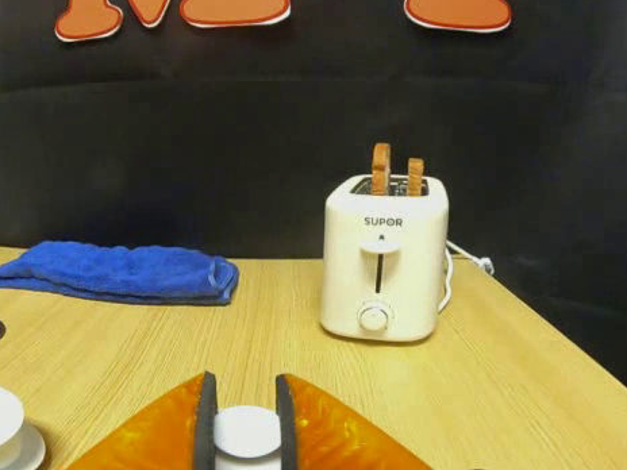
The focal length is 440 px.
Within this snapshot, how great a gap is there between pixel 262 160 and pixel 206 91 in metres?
0.14

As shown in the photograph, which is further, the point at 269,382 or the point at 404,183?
the point at 404,183

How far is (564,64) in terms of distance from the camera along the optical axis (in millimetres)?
490

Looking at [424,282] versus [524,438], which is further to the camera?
[424,282]

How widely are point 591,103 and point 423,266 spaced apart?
401 mm

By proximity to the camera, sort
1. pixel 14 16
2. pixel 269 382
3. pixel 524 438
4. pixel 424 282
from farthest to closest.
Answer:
pixel 14 16, pixel 424 282, pixel 269 382, pixel 524 438

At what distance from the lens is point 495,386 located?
343 millimetres

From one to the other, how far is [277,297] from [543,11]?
577mm

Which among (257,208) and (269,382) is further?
(257,208)

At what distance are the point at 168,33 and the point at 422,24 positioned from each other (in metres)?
0.35

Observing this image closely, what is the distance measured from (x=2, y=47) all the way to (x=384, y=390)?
0.80 metres

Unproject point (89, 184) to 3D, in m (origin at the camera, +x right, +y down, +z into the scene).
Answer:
(-0.357, -0.087, 0.622)

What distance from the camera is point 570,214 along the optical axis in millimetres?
579

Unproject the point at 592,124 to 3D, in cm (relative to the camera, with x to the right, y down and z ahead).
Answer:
(41.8, -16.2, 51.9)

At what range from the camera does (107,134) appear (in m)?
0.59

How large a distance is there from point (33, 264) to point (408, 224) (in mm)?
515

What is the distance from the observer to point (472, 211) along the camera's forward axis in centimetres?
61.0

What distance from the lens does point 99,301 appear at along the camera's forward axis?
1.685 ft

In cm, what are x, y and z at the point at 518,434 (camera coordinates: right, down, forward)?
(16.5, 17.7, 27.6)

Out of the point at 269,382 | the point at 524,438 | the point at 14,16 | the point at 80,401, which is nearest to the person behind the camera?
the point at 524,438

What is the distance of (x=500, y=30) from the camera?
482 mm

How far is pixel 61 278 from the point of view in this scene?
20.44 inches

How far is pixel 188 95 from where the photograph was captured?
56.1cm
